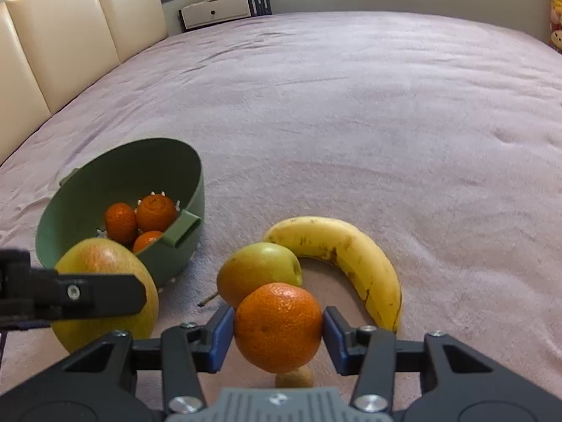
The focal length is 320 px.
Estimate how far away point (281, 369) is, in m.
0.129
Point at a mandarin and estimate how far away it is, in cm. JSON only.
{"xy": [278, 328], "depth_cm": 12.4}
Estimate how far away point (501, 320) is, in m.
0.208
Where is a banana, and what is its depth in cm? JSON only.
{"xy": [350, 262], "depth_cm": 25.3}
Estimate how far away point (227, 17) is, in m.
1.556
